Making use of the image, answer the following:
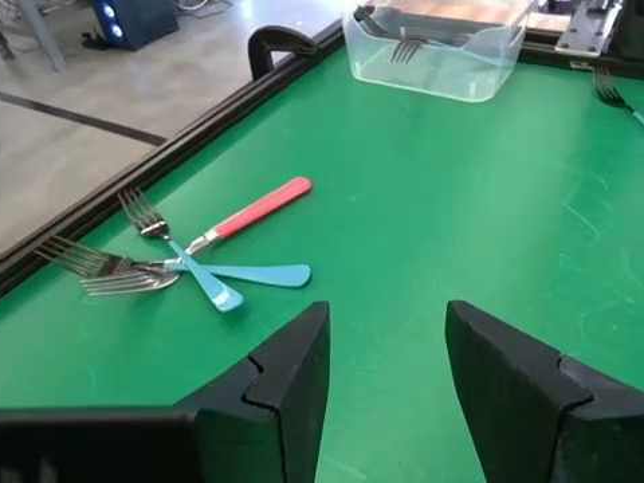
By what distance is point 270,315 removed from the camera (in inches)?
11.79

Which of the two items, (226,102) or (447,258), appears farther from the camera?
(226,102)

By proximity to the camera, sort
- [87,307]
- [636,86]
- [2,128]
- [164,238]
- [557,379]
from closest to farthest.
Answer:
[557,379], [87,307], [164,238], [636,86], [2,128]

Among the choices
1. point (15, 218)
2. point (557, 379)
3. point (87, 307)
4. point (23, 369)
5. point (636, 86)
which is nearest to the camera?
point (557, 379)

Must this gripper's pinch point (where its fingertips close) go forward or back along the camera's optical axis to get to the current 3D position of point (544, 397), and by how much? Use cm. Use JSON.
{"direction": "back", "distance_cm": 4.8}

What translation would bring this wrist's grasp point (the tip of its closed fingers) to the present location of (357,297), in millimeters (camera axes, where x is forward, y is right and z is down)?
(193, 8, 19)

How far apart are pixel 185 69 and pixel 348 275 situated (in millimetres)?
2934

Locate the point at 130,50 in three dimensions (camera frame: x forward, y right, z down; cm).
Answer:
(320.8, -136.9, -137.5)

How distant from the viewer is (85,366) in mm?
287

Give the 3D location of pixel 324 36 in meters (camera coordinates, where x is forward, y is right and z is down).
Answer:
(0.607, 0.004, -0.285)

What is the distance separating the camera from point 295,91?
53.5 cm

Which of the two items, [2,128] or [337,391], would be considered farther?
[2,128]

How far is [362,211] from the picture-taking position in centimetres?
36.6

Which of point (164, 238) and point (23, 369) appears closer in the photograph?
point (23, 369)

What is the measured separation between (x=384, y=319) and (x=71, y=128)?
2667mm

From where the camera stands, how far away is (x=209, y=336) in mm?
294

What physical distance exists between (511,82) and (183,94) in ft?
7.952

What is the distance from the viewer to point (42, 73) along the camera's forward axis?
3085 millimetres

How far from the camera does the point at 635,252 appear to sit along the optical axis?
0.983 ft

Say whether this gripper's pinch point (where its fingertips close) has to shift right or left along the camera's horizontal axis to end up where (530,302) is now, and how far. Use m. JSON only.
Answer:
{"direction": "right", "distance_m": 0.122}

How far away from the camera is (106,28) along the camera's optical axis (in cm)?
316.5

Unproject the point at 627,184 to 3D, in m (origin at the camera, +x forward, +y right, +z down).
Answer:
(0.353, 0.261, -0.049)

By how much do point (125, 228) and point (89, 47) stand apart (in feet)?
11.940

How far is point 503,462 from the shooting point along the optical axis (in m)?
0.074

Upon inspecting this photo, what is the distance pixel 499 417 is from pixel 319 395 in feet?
0.113

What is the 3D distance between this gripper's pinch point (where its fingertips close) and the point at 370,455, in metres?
0.149

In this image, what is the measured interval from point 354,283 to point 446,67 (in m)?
0.294
